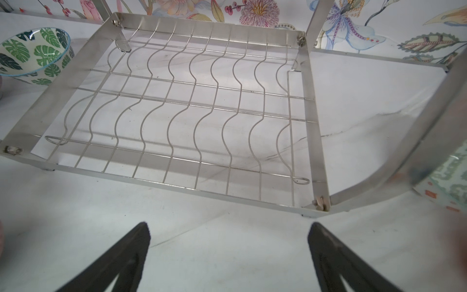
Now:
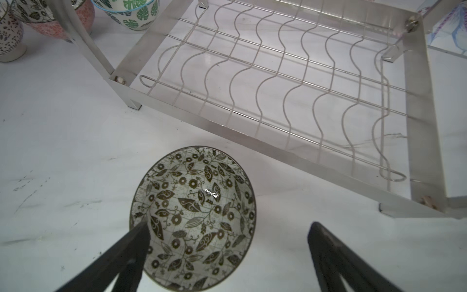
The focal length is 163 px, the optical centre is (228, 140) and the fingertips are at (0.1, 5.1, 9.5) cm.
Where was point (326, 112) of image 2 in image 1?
[235, 133]
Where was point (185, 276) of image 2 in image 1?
out of view
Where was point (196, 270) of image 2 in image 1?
out of view
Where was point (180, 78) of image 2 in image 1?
[89, 131]
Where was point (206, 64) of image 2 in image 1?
[118, 109]
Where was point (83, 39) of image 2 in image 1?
out of view
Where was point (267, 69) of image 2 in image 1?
[179, 103]
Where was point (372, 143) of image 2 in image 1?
[277, 153]
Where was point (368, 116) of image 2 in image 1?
[273, 128]
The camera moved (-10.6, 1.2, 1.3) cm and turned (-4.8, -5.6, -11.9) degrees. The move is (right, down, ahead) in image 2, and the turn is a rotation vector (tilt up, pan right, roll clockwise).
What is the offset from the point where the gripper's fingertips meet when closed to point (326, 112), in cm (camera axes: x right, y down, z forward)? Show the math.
Match in image 1: (235, 133)
Lens distortion: small
Without the rotation = (235, 133) rotated by (4.8, 5.6, 11.9) degrees = (254, 122)
Shift in x = 254 − 326 = -72 px
Pixels from centre = 254 − 228 = 26 px
Depth = (focal length × move right − pixels from centre × move ahead) ÷ shift = (163 × (-10.6) − 26 × 1.3) ÷ (-72) = (-1727.8 − 33.8) ÷ (-72) = -1761.6 ÷ (-72) = 24.5 cm
Right of the camera ≈ 14.9 cm
Down from the camera ≈ -3.9 cm
Offset = (right, down, depth) − fingertips = (14.9, -3.9, 24.5) − (0.1, 5.1, 9.5) = (14.8, -9.0, 15.0) cm
Would the fingertips close on that exact spot? no
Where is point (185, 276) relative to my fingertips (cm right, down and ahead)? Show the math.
Match in image 1: out of view, so can't triangulate
Estimated depth ≈ 14.4 cm
Right of the camera ≈ -3.8 cm
Down from the camera ≈ 11.2 cm
Offset = (right, down, depth) − fingertips = (-3.8, 11.2, 14.4) − (0.1, 5.1, 9.5) = (-3.9, 6.1, 4.9) cm
Would the fingertips close on that exact spot? no
